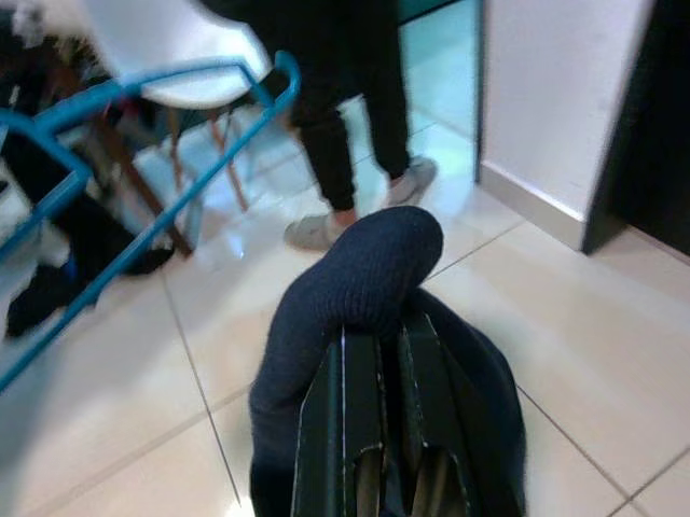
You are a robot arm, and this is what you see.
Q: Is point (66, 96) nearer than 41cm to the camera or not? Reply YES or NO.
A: NO
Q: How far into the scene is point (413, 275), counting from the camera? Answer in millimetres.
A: About 99mm.
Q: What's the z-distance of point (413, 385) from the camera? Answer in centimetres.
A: Depth: 7.4cm.
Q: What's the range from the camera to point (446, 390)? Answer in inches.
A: It's 2.9in away.
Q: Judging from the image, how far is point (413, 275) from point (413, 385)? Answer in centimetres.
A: Roughly 3.1cm.
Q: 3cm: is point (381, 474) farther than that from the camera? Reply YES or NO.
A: YES
